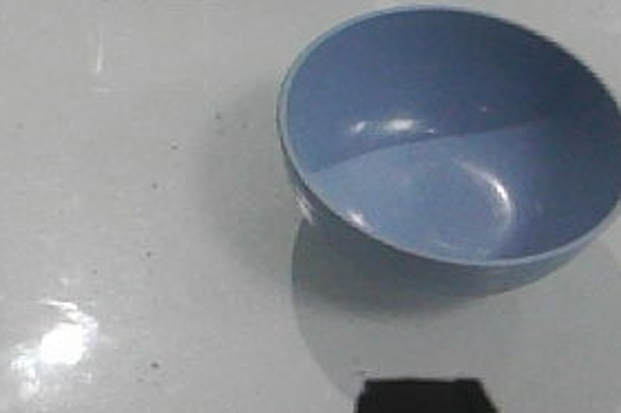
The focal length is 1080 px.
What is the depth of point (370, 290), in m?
0.43
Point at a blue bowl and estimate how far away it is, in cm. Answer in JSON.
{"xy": [449, 142], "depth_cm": 47.5}
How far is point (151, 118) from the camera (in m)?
0.49
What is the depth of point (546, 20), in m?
0.54
